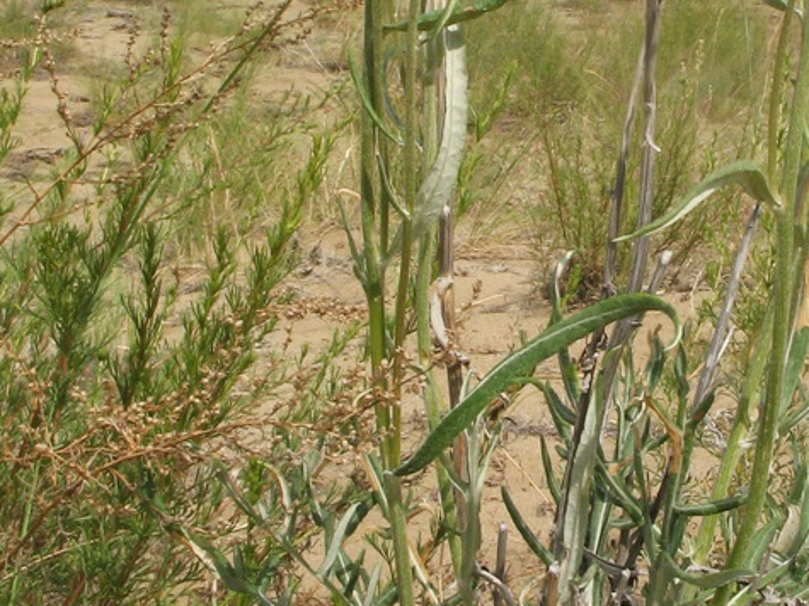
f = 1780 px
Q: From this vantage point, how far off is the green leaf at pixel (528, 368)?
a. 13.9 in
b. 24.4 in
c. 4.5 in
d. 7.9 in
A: b. 24.4 in
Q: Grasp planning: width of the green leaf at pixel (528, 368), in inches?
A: 0.4 in.
